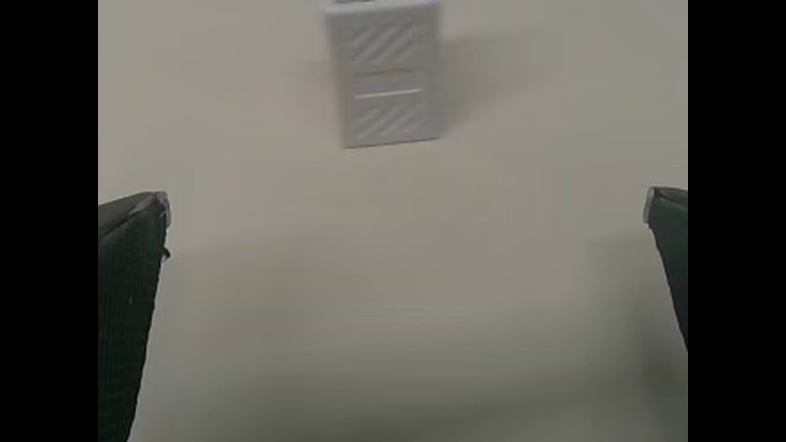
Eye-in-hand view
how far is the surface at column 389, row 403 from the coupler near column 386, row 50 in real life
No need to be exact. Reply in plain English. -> Around 2 in, point to point.
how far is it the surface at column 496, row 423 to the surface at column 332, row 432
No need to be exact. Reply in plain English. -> I get 1 in.
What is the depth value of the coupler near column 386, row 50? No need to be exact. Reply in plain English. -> Depth: 5 in.
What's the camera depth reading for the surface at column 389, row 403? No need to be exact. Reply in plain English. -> 4 in from the camera.
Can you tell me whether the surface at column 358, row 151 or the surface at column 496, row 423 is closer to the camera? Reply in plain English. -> The surface at column 496, row 423 is closer to the camera.
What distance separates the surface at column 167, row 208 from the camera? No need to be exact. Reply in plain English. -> 4 in, roughly.
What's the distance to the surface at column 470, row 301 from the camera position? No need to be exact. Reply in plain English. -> The depth is 5 in.
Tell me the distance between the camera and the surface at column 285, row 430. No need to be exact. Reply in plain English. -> Somewhere near 4 in.
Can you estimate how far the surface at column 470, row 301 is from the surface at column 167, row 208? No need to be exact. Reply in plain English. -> I'd say 2 in.
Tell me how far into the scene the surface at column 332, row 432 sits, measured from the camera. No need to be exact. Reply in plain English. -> I'd estimate 4 in.
